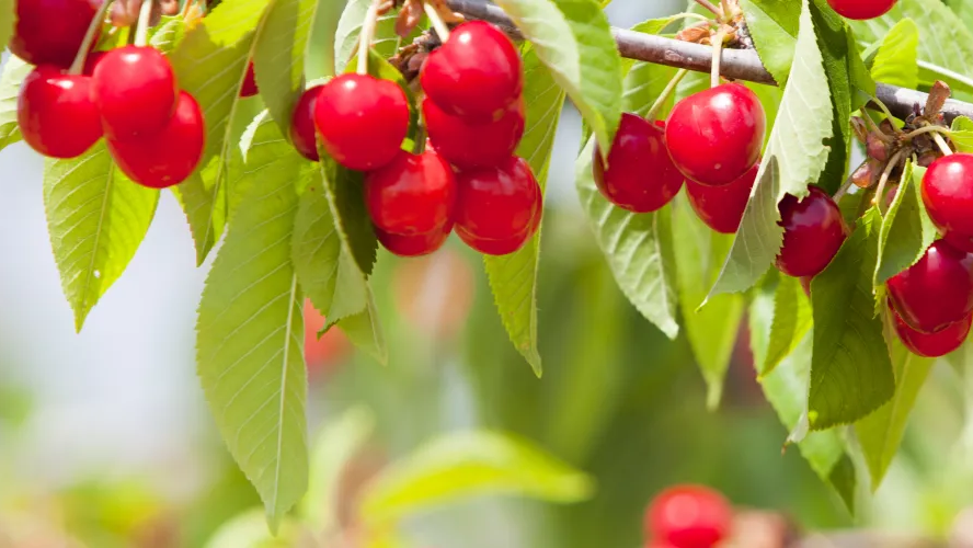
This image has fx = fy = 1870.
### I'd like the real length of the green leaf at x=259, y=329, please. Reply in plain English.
I make the green leaf at x=259, y=329 about 3 in.

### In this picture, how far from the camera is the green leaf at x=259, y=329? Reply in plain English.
Looks like 16 in.

